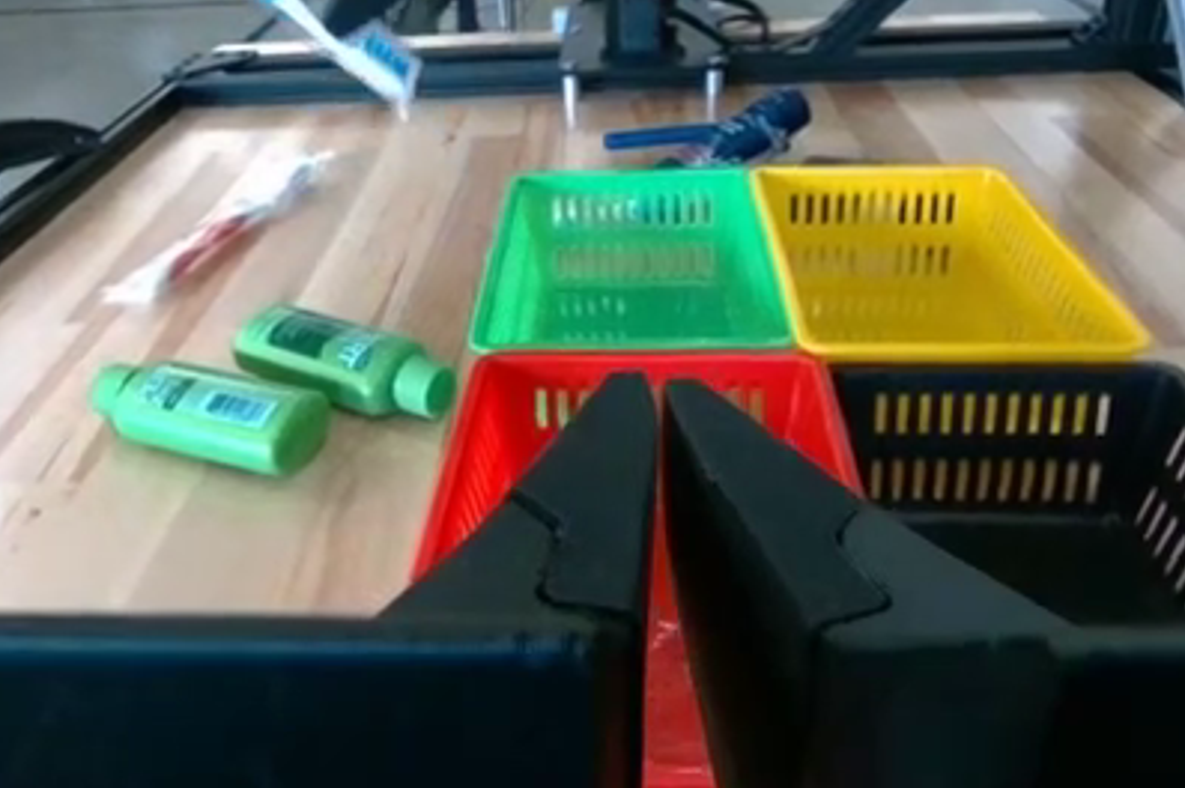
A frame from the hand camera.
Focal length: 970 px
**Distance of the red basket located at [529, 389] relative to the green bottle located at [222, 419]?**
Roughly 12.4 cm.

**How much is the width of the green bottle located at [222, 419]?**
I'd put it at 3.3 cm.

**How far does the camera sit from the red basket located at [529, 389]?**
32.0 cm.

